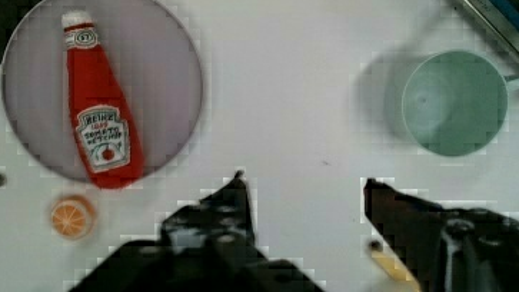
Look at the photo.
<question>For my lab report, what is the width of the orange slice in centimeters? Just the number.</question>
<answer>5.2</answer>
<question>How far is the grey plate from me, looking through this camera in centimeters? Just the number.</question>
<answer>55.3</answer>
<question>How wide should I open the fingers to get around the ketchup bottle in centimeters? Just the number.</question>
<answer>6.2</answer>
